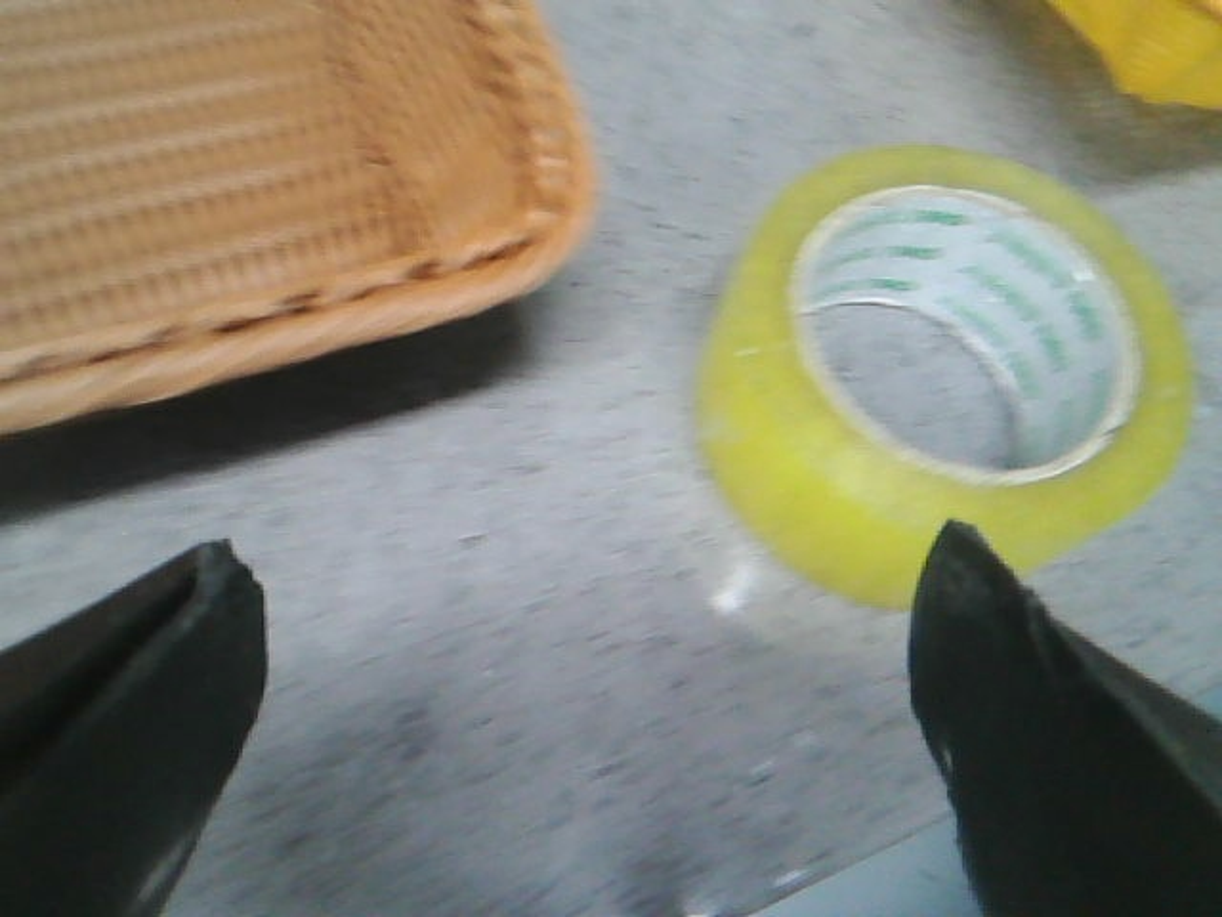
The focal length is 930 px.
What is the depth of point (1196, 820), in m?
0.063
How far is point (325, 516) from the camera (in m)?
0.228
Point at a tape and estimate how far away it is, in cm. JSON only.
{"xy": [965, 239], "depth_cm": 24.9}
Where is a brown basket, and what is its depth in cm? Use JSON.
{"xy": [249, 186], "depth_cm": 26.1}
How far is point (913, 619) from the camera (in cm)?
10.2
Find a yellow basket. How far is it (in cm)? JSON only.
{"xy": [1159, 46], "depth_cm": 29.2}
